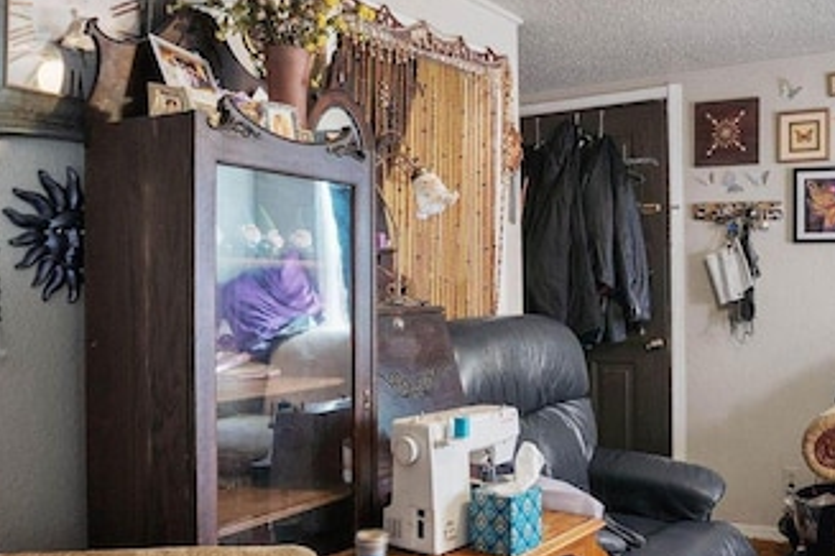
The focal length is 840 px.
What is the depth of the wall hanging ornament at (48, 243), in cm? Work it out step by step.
Opposite edges: (43, 169), (43, 300)
Physical span ≈ 26.0 cm
Span in pixels = 300 - 169 = 131 px
Depth = focal length × physical span / span in pixels = 840 × 26.0 / 131 = 166.7 cm
